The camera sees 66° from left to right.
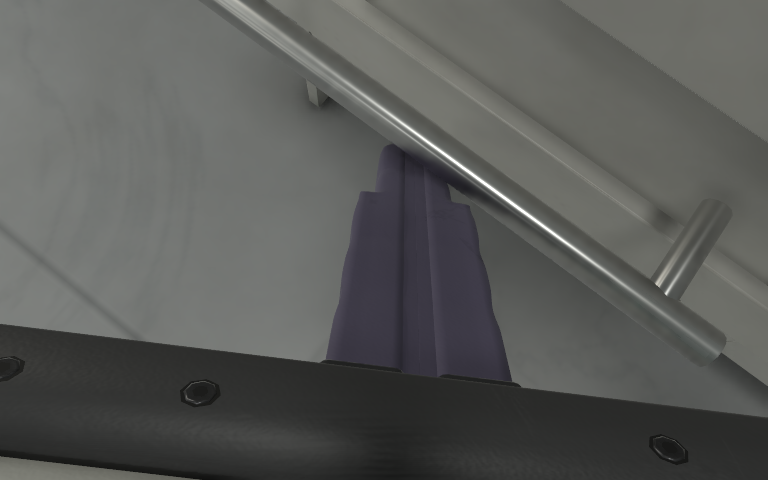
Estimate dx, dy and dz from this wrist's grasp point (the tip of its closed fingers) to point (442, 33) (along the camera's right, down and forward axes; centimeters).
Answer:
(1.2, -5.2, 0.3)

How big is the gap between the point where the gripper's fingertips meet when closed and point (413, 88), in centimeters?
5.3

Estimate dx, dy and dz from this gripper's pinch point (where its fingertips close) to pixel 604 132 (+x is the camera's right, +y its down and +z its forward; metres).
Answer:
(0.065, -0.014, -0.011)

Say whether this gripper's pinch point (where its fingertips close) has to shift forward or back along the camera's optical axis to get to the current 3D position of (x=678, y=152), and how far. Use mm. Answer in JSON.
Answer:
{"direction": "back", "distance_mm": 27}

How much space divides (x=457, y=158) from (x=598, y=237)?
0.103 meters

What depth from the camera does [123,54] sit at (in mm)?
889

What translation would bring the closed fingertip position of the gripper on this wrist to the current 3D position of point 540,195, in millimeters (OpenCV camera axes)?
(57, 3, 39)

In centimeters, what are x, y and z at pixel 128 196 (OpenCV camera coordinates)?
(-36.6, -6.2, 84.1)

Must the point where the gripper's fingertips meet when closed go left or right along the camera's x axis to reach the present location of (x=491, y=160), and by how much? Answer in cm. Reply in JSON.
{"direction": "right", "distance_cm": 3.7}

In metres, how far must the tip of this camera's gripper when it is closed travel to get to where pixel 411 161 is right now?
0.020

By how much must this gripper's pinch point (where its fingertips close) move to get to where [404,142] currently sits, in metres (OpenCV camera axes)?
(-0.003, -0.007, -0.034)

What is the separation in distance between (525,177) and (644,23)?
0.106 metres

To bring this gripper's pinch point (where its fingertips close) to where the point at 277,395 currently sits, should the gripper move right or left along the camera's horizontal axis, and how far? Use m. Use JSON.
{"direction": "left", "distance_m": 0.022}

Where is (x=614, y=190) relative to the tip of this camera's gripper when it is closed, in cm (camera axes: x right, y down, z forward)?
(7.5, 0.4, 0.6)

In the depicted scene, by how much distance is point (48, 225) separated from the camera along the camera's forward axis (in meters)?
0.826

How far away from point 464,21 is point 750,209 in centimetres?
10.8

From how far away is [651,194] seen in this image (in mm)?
208

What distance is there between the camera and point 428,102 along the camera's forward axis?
0.796 feet

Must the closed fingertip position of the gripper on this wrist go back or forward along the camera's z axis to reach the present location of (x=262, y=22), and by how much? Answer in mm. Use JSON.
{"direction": "back", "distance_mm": 30}

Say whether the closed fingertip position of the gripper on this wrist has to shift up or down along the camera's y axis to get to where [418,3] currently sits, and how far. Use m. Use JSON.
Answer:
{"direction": "up", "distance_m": 0.060}
